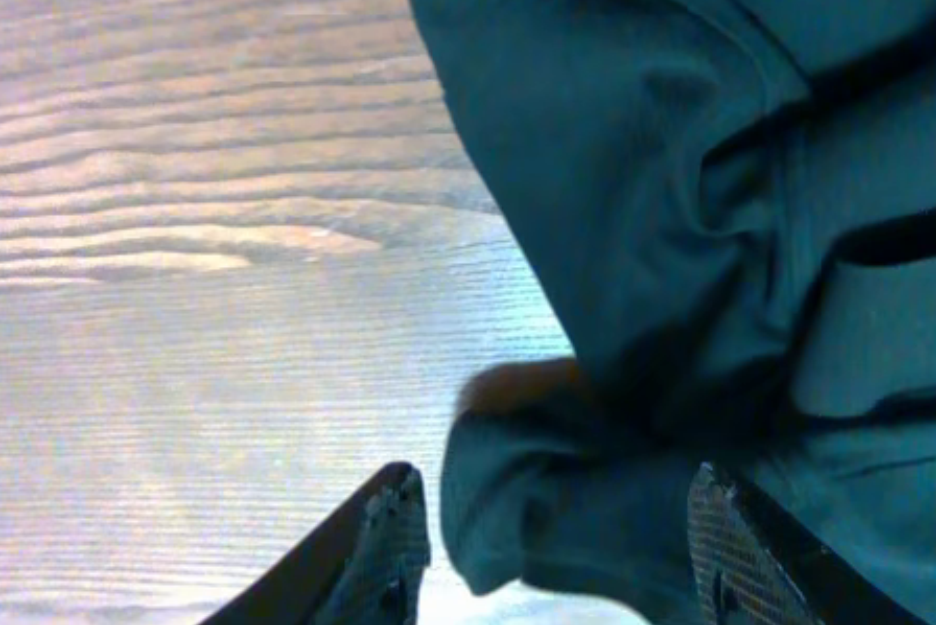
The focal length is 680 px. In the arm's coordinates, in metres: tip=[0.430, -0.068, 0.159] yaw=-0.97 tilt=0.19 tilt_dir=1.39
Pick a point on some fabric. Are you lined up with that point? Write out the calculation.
Fabric: pixel (849, 166)
Spot straight below the gripper: (615, 222)
Offset right in the image ≈ 0.070 m
Offset up in the image ≈ 0.025 m
Image right, in the arm's axes = (cos(yaw), sin(yaw)) = (cos(-0.97), sin(-0.97)) = (0.565, -0.825)
Image up, in the arm's axes = (-sin(yaw), cos(yaw)) = (0.825, 0.565)
Move = offset right × image right + offset up × image up = 0.070 × (0.565, -0.825) + 0.025 × (0.825, 0.565) = (0.060, -0.044) m
Target = tip + move = (0.430, -0.068) + (0.060, -0.044) = (0.490, -0.112) m
Length of the move = √(0.060² + (-0.044)²) = 0.074 m
Lined up (within 0.02 m)? 0.074 ≥ 0.02, so no
